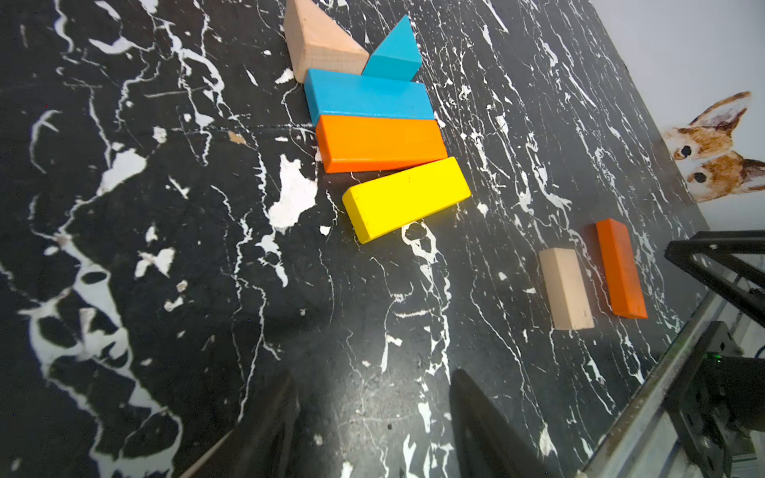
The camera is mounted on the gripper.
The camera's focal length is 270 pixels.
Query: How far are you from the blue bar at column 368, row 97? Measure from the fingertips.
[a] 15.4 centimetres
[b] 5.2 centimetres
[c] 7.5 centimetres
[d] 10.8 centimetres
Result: [a]
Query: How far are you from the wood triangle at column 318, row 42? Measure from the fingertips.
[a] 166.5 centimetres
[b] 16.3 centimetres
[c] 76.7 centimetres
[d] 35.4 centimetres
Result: [b]
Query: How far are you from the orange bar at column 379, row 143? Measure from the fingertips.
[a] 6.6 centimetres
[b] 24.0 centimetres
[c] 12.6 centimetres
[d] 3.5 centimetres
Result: [c]
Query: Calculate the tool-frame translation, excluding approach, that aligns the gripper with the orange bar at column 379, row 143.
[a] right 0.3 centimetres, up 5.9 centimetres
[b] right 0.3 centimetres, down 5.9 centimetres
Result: [a]
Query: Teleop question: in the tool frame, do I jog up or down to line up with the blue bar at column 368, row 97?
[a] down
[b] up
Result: [b]
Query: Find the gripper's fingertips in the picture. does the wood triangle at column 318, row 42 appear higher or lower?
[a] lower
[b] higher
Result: [b]
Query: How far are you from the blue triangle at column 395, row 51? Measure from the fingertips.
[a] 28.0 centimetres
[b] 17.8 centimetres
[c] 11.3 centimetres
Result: [b]
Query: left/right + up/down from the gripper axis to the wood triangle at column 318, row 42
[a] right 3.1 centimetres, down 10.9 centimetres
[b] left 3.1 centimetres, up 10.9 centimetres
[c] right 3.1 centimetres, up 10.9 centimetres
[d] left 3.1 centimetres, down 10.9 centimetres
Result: [b]
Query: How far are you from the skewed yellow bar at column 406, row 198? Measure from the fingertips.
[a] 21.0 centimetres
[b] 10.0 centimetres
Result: [b]
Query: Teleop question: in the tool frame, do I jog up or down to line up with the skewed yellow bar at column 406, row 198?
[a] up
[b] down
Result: [a]
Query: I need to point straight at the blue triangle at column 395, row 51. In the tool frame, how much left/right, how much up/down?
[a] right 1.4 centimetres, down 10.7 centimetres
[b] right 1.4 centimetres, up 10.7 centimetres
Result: [b]
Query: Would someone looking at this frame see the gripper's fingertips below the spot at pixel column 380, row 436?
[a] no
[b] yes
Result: [a]
